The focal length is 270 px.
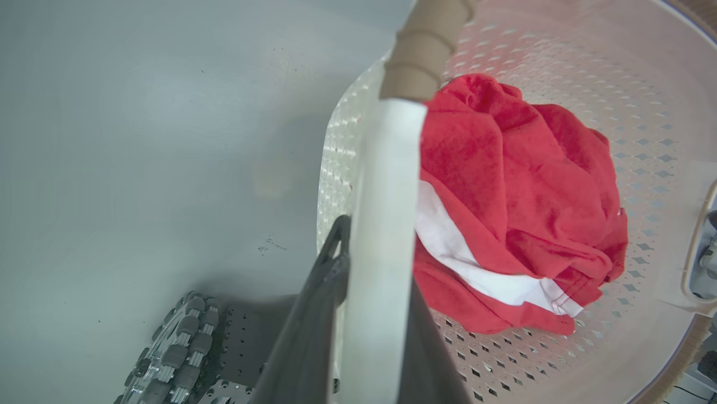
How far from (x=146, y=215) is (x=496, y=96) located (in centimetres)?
38.3

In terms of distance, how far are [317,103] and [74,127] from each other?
0.268 meters

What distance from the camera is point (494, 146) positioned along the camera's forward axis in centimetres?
15.4

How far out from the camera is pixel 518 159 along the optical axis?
0.527 feet

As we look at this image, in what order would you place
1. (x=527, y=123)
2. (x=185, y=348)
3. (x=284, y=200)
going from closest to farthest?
(x=527, y=123), (x=185, y=348), (x=284, y=200)

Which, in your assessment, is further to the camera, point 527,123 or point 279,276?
point 279,276

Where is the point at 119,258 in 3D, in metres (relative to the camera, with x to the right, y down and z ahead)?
(-0.294, 0.053, 0.325)

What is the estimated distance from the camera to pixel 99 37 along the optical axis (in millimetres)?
273

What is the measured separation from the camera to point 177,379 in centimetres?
26.6

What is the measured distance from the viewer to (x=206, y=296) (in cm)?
37.0

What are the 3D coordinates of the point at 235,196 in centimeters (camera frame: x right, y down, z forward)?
(-16.2, -2.5, 35.8)

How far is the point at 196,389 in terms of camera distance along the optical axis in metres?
0.273

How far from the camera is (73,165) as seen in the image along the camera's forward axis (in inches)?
11.31

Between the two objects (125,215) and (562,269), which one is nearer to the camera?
(562,269)

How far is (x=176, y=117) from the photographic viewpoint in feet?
1.034

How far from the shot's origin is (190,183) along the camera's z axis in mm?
335

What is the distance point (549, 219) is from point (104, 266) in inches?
17.96

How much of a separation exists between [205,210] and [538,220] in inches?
14.04

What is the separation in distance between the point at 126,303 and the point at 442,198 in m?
0.412

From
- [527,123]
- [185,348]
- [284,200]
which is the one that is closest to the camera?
[527,123]

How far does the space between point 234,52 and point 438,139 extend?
283 mm

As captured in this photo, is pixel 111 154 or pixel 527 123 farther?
pixel 111 154

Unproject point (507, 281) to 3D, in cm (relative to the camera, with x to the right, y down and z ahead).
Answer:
(8.9, 4.0, 16.5)
